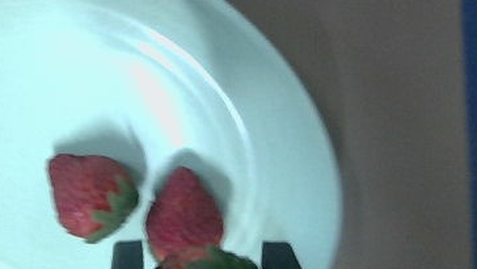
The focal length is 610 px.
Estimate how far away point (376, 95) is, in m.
0.220
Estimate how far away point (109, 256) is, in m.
0.271
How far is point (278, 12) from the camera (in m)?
0.210
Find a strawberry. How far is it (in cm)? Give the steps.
Location: (93, 189)
Endpoints: (93, 155), (93, 242)
Size in the image = 242 - 155 = 87 px
Actual size ~ 3.4 cm
Distance = focal length * actual size / size in the image = 610 * 3.4 / 87 = 23.8 cm
